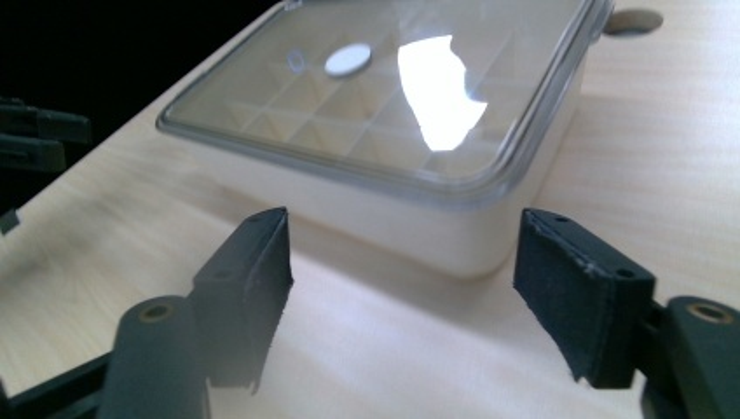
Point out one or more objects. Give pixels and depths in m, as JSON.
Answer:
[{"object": "box", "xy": [411, 217], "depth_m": 0.200}]

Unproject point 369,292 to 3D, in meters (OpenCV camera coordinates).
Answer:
(0.000, 0.054, 0.245)

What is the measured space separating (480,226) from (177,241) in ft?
0.900

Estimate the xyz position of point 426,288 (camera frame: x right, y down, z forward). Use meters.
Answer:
(0.035, 0.049, 0.233)

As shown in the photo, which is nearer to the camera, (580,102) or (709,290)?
(709,290)

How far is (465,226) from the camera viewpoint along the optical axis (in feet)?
0.606

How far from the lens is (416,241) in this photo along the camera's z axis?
0.222m

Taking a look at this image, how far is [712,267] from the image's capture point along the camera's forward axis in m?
0.195

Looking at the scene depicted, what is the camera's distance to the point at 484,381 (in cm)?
19.2

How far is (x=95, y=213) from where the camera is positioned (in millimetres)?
419

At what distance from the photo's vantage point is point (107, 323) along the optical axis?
0.985 feet

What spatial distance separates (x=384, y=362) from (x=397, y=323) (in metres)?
0.023

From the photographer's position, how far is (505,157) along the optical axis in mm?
179

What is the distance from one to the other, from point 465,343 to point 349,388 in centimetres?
6.8

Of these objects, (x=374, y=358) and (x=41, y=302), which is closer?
(x=374, y=358)

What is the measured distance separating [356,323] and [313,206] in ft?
0.276

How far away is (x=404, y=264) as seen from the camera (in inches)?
9.75

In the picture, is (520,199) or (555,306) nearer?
(555,306)
